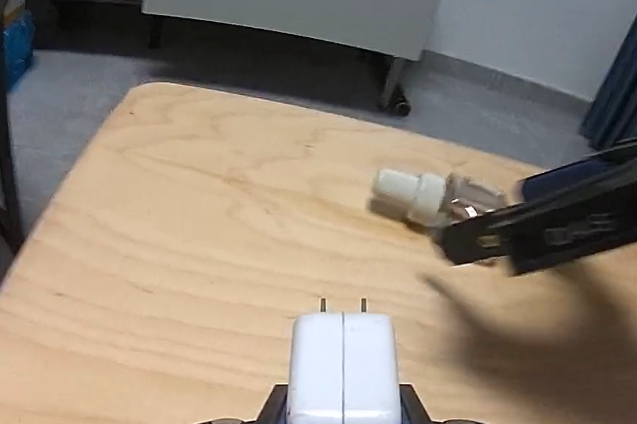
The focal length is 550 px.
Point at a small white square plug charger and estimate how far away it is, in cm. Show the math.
Location: (344, 397)
Edges: (287, 401), (400, 401)
Apparent size = 400 - 287 = 113 px
Actual size ≈ 2.6 cm
Distance = focal length * actual size / apparent size = 550 * 2.6 / 113 = 12.7 cm
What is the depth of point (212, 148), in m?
0.303
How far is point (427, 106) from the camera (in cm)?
140.5
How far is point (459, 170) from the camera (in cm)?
36.7
